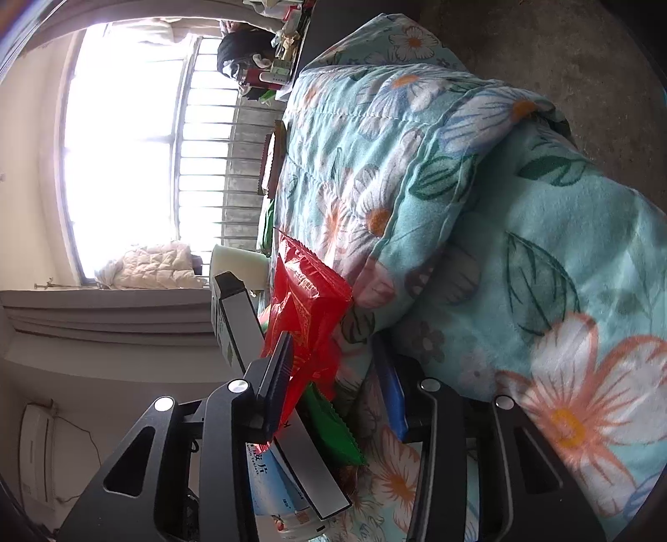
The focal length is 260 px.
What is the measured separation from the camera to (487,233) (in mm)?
71

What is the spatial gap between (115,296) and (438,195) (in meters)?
1.540

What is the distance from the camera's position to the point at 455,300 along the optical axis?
0.280ft

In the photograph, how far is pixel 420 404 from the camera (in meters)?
0.073

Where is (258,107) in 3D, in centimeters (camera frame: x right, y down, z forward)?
(-59.9, -137.3, 171.4)

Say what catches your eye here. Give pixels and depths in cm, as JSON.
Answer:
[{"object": "red wrapper", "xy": [309, 309], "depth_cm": 10.8}, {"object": "green wrapper", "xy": [334, 430], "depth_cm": 13.8}]

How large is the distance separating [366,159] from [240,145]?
2.172m

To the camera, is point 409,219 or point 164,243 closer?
point 409,219

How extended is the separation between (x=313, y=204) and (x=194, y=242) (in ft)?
7.856

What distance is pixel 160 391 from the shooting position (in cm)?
109.1

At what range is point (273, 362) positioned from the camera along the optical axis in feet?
0.311

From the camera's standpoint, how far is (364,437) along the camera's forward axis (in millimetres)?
142

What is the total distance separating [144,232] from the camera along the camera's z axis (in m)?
1.937

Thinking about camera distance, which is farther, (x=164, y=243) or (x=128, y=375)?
(x=164, y=243)

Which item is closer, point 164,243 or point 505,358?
point 505,358

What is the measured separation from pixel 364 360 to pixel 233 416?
8.1 centimetres

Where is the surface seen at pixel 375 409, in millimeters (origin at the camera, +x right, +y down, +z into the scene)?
(26, 77, 132)

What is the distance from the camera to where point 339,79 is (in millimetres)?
165
